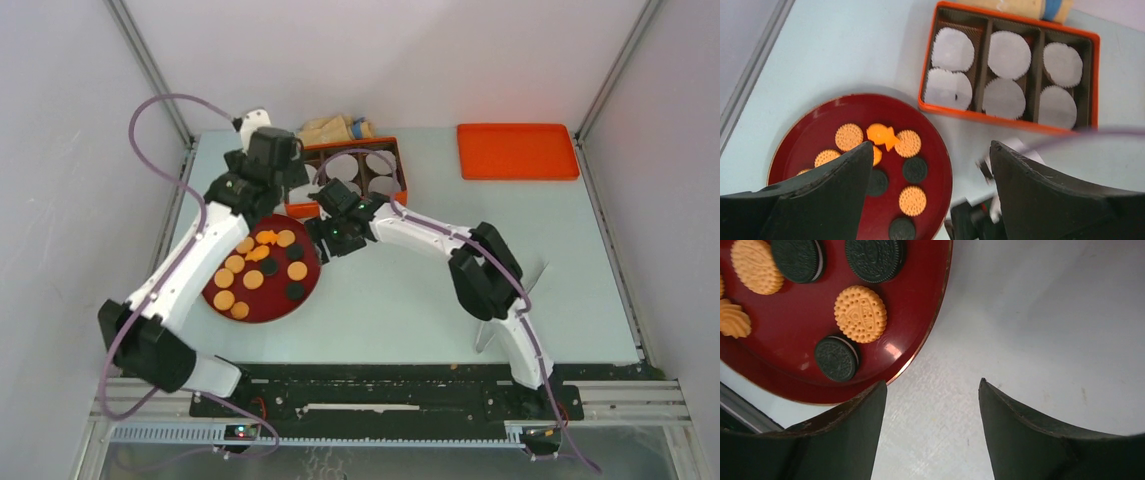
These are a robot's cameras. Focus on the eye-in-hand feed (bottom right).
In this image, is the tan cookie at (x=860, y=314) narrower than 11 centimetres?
yes
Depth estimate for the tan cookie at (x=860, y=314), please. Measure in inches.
7.1
